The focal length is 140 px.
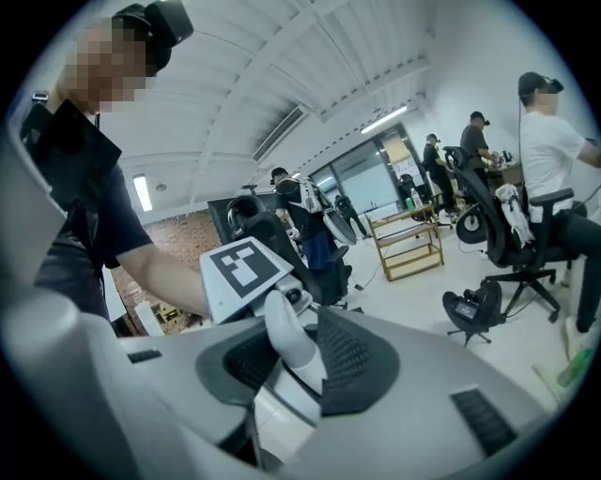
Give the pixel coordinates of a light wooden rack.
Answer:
[409,238]

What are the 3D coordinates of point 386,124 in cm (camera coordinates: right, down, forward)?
(231.6, -305.5, 281.2)

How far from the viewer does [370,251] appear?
251.2 cm

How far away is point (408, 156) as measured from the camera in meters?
2.911

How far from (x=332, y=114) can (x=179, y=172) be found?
10.558 feet

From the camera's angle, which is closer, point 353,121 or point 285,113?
point 285,113

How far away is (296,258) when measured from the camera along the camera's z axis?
72.0cm

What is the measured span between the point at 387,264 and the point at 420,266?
406 millimetres

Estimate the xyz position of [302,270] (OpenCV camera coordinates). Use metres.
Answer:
(0.017, 0.172, 0.747)

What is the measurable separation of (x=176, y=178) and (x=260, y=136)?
195.8 cm

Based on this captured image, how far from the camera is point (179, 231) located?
118.43 inches

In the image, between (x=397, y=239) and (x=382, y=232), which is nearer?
(x=397, y=239)

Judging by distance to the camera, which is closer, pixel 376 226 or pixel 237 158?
pixel 376 226

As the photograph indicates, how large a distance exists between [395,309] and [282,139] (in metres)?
2.946

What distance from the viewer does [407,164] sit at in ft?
9.945

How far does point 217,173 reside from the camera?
9.444 ft

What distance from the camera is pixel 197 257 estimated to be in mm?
3197

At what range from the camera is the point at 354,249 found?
9.967 ft
